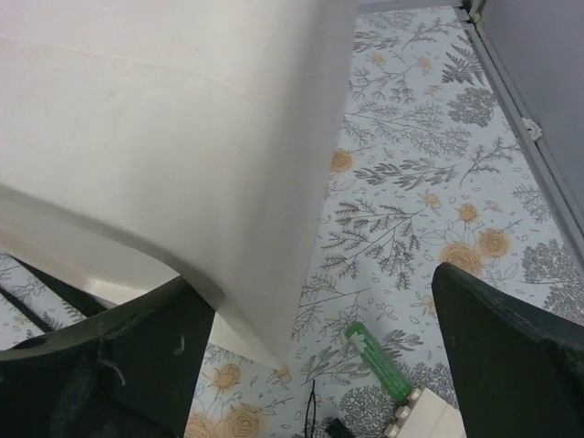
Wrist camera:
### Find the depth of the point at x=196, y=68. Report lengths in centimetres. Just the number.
12.1

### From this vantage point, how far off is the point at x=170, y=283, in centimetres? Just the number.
12.4

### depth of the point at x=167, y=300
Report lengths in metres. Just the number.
0.108

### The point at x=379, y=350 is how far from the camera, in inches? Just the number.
12.4

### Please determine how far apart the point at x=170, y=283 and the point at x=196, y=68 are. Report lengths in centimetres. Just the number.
6.5

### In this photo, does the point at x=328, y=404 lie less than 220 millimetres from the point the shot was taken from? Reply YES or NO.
NO

